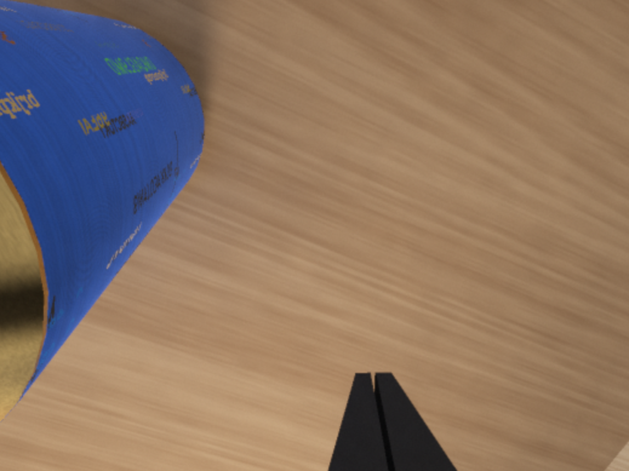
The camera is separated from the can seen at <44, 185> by six centimetres.
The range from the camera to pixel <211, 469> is twenty-two centimetres.
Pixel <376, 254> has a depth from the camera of nineteen centimetres.
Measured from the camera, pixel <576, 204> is eighteen centimetres away.
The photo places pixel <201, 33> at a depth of fifteen centimetres.
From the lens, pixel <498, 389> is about twenty-two centimetres away.
